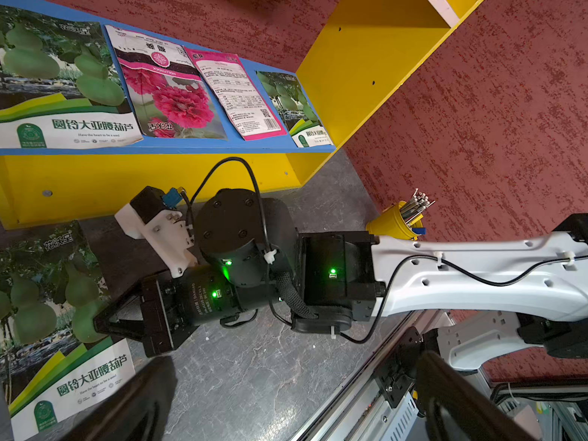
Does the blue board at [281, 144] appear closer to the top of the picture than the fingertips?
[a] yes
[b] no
a

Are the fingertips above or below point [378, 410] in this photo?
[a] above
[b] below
a

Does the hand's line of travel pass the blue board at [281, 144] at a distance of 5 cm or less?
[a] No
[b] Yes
b

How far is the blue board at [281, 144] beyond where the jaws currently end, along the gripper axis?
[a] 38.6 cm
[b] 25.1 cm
a

